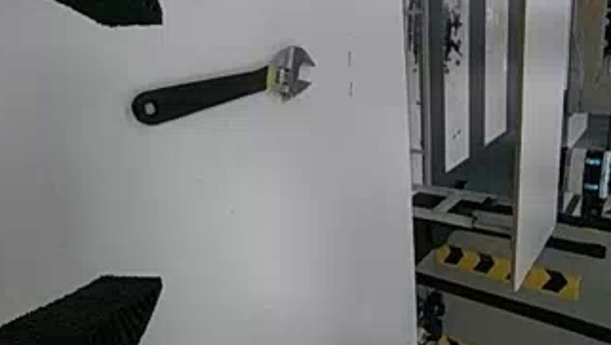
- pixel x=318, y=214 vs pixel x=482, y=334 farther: pixel x=482, y=334
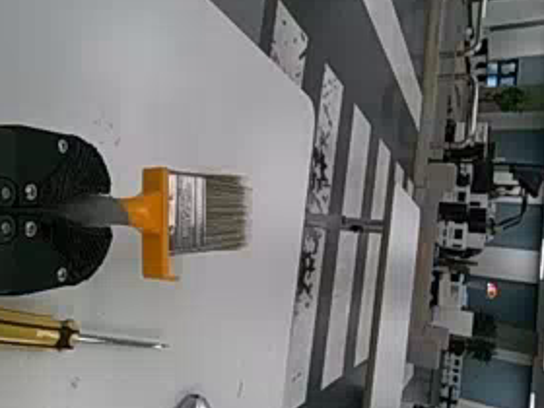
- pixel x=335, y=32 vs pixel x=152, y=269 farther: pixel x=335, y=32
